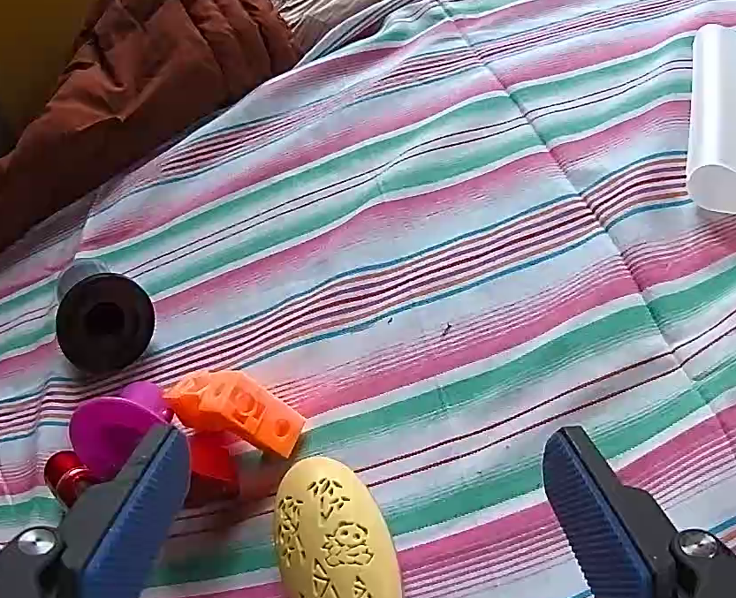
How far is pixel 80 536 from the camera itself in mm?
74

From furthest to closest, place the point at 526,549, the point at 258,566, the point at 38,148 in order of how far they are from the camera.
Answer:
the point at 38,148 > the point at 258,566 > the point at 526,549

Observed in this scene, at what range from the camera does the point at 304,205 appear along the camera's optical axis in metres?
0.321

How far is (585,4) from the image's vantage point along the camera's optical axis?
371 mm

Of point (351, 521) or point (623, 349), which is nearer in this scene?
point (351, 521)

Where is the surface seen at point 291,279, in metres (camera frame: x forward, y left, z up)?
(0.288, 0.041, 0.010)

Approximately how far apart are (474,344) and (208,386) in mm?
115

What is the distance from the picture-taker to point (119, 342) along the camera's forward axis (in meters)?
0.282

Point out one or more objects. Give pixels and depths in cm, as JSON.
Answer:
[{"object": "yellow perforated case", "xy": [337, 553], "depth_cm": 16.6}]

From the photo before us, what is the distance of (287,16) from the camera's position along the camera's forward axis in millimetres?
492

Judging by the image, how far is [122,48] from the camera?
1.426 feet

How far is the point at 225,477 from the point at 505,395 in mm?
118

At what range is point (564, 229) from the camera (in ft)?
0.828

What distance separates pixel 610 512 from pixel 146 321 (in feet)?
0.864

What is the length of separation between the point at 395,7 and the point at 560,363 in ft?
1.213

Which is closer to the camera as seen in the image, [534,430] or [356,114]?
[534,430]

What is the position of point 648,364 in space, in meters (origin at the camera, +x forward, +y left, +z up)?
(0.197, -0.112, -0.027)

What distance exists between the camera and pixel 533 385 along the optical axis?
0.688 ft
